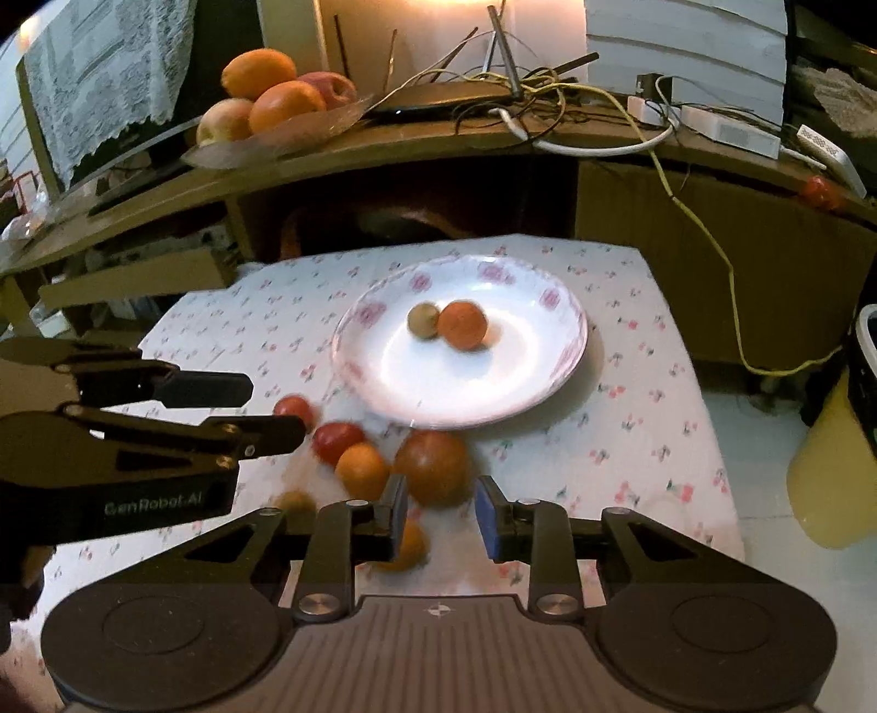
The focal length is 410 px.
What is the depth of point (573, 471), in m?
0.222
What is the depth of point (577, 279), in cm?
34.7
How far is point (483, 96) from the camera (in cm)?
39.9
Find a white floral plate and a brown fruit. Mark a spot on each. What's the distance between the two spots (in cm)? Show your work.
White floral plate: at (421, 384), depth ≈ 28.1 cm
Brown fruit: at (433, 461), depth ≈ 20.4 cm
Offset across the image ≈ 4.0 cm
Depth offset = 28.1 - 20.4 = 7.7 cm
Straight-line distance = √(offset across the image² + depth offset²) = √(4.0² + 7.7²) = 8.7 cm
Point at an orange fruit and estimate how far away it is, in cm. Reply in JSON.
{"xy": [263, 68], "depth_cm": 32.5}
